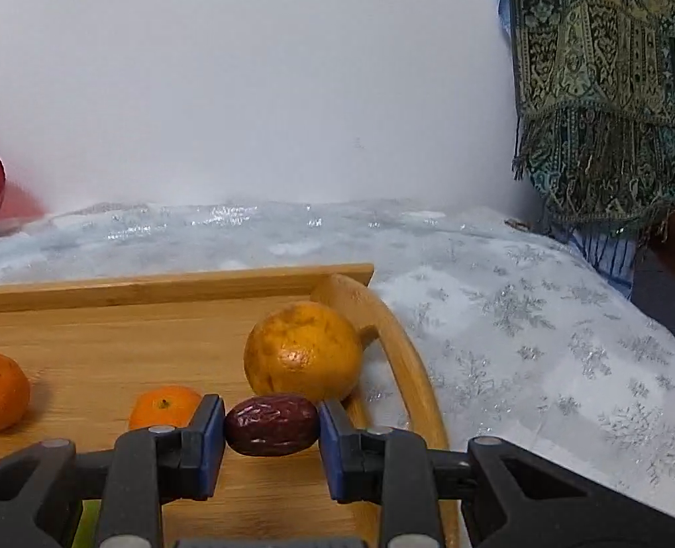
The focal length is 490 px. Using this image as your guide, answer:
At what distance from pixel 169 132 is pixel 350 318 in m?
0.458

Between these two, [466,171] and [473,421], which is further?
[466,171]

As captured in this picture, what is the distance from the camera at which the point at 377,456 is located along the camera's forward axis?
0.323 ft

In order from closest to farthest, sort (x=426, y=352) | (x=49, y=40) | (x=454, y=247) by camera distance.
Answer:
(x=426, y=352), (x=454, y=247), (x=49, y=40)

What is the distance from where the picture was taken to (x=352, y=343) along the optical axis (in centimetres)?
20.9

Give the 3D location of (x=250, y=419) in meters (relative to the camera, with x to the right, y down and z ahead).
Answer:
(-0.022, 0.038, 0.124)

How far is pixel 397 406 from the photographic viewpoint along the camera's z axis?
0.214 meters

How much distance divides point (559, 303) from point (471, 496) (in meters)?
0.307

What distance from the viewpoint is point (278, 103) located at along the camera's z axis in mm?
607

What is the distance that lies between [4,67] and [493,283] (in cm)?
66.2

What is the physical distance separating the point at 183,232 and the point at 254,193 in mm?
204

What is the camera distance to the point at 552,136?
1.720 ft

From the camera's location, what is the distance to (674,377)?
269mm

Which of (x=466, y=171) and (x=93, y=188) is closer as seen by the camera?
(x=93, y=188)

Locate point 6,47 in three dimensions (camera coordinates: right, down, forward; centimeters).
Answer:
(-44.2, -32.1, 51.3)

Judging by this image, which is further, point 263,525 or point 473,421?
point 473,421

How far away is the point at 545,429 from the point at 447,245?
243 millimetres

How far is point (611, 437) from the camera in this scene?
0.219 metres

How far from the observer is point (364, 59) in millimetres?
597

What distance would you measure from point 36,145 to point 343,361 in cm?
60.2

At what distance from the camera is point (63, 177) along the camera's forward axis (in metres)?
0.605

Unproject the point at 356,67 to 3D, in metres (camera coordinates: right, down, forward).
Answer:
(0.030, -0.266, 0.599)

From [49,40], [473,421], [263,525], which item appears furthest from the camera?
[49,40]
